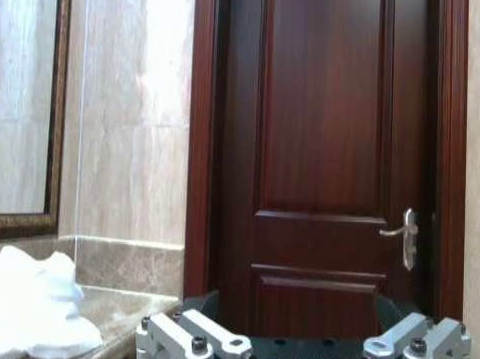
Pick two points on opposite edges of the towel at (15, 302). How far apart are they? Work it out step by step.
True size ≈ 21.4 cm
Edges: (3, 247), (27, 356)
Size in the image = √((27 − 3)² + (356 − 247)²) = 112 px
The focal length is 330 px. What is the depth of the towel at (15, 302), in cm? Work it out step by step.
Depth = focal length × true size / size in the image = 330 × 21.4 / 112 = 63.1 cm
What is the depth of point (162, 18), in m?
1.073
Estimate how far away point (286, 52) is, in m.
1.109
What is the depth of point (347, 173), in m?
1.071
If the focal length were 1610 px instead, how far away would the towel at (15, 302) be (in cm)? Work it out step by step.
Depth = focal length × true size / size in the image = 1610 × 21.4 / 112 = 307.6 cm
